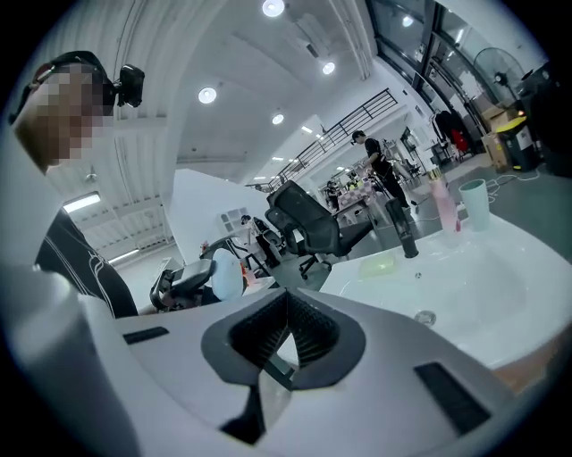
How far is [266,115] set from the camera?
505.7 centimetres

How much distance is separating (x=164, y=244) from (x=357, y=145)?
28.839 feet

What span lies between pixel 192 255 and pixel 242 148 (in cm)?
626.6

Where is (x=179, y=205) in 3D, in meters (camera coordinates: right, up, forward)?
(-2.391, 0.423, 2.491)

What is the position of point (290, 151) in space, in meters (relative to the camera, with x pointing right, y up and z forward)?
(0.170, 4.151, 7.050)

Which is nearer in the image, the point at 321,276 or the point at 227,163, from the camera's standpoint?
the point at 321,276

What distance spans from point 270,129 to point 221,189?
4.310 m

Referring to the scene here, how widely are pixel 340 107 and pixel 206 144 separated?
626.4 cm

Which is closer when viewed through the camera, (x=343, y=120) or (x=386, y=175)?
(x=386, y=175)

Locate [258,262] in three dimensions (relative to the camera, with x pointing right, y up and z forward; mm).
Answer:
(-405, -528, 1814)

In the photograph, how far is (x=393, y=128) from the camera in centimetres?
406.7

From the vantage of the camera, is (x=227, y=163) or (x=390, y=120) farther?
(x=227, y=163)

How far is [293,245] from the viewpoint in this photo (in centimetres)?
174.6

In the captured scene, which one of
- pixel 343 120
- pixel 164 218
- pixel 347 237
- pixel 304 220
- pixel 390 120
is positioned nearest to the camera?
pixel 347 237

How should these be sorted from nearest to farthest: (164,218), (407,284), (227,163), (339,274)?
(407,284) < (339,274) < (164,218) < (227,163)

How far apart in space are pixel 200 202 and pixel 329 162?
18.030 feet

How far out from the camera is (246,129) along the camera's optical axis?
542.1 centimetres

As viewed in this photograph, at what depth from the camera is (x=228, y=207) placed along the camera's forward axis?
12.706 ft

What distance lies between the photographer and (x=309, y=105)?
506.1 cm

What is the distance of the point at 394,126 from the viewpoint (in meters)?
3.878

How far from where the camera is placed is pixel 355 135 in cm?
203.8

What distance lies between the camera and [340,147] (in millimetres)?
5228

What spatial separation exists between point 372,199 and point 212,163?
720.0 centimetres
